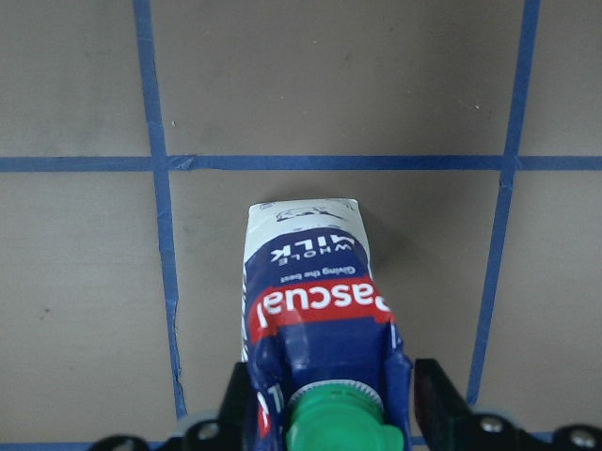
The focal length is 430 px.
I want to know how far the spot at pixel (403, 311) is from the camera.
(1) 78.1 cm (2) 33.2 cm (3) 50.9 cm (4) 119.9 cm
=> 2
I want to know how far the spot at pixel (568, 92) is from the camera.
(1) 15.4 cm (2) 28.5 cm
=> 2
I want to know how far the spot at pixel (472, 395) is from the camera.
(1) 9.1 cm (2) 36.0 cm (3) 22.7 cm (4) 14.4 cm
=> 2
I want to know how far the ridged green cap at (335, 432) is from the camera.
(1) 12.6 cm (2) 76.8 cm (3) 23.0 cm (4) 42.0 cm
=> 1
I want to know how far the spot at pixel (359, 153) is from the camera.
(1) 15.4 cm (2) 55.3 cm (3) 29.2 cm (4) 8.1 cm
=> 3
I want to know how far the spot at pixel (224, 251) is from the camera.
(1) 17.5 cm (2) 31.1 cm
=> 2
